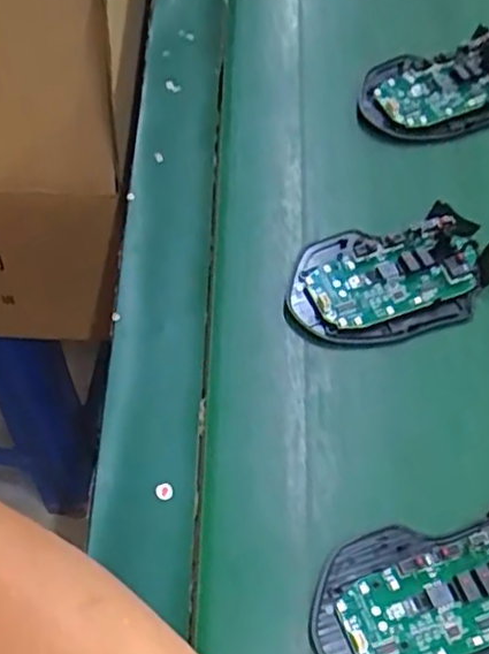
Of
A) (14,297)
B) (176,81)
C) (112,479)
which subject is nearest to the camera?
(112,479)

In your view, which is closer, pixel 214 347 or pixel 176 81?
pixel 214 347

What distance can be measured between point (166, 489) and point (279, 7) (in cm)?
38.4

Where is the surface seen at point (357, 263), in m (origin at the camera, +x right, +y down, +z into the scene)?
(0.061, -0.033, 0.422)

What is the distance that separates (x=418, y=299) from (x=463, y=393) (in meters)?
0.057

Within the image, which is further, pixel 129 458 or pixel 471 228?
pixel 471 228

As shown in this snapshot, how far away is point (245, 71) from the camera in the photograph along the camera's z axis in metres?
0.519

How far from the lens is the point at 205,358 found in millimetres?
394

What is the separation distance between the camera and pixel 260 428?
367 mm

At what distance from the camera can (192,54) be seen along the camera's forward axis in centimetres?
52.4

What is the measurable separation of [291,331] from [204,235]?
0.083 m

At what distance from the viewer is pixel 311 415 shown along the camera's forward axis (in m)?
0.374

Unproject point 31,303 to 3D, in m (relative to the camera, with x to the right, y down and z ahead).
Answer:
(-0.205, -0.021, 0.696)

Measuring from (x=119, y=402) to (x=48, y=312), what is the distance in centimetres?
37.4

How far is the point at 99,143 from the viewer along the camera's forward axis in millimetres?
556

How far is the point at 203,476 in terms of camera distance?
1.168 ft

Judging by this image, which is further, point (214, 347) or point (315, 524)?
point (214, 347)

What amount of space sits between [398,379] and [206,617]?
0.527 feet

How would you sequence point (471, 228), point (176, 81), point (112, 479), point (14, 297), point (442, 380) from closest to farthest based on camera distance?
point (112, 479) < point (442, 380) < point (471, 228) < point (176, 81) < point (14, 297)

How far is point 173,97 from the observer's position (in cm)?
50.3

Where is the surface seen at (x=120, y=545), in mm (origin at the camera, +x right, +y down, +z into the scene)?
(-59, 104, 332)

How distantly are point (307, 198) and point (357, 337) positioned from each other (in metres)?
0.104

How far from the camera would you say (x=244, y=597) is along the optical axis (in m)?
0.323
